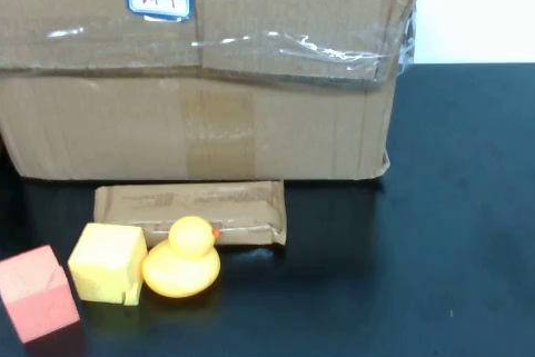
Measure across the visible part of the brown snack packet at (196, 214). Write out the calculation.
Real size ~ 13.2 cm
Edge pixels: (95, 217), (285, 212)
Size in the image = sqrt((285 - 95)**2 + (217 - 212)**2) = 190 px
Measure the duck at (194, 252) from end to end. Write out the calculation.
Real size ~ 5.5 cm
Edge pixels: (159, 293), (215, 228)
Size in the image = sqrt((215 - 159)**2 + (293 - 228)**2) = 86 px
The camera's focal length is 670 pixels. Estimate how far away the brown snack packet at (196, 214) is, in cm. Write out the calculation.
Distance = focal length * real size / size in the image = 670 * 13.2 / 190 = 46.5 cm
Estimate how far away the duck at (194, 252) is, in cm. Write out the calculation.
Distance = focal length * real size / size in the image = 670 * 5.5 / 86 = 42.8 cm
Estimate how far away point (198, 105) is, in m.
0.467
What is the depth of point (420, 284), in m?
0.452
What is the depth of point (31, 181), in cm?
51.3
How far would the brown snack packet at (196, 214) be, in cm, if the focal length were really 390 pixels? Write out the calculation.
Distance = focal length * real size / size in the image = 390 * 13.2 / 190 = 27.1 cm
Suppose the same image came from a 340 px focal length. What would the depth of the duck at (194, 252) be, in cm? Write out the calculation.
Distance = focal length * real size / size in the image = 340 * 5.5 / 86 = 21.7 cm
